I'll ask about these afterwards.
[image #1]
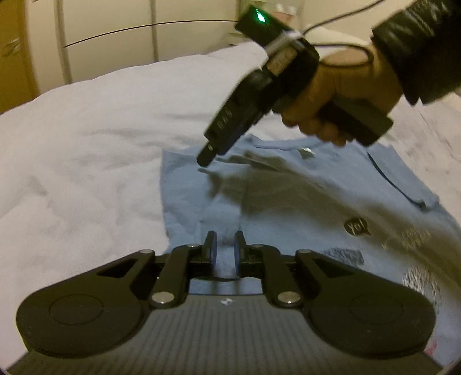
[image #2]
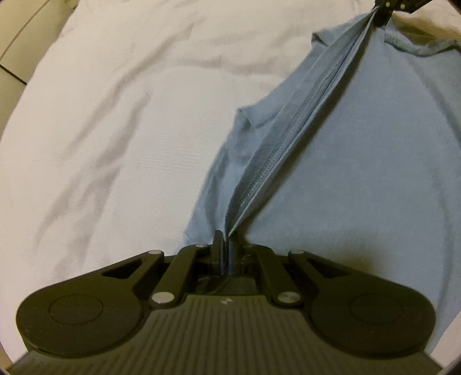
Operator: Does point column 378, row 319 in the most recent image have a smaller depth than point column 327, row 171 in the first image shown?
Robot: yep
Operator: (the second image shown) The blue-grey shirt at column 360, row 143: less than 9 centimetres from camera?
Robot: nope
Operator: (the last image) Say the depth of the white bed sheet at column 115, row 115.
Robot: about 22.4 centimetres
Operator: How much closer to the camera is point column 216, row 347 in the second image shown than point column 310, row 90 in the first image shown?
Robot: 11.3 centimetres
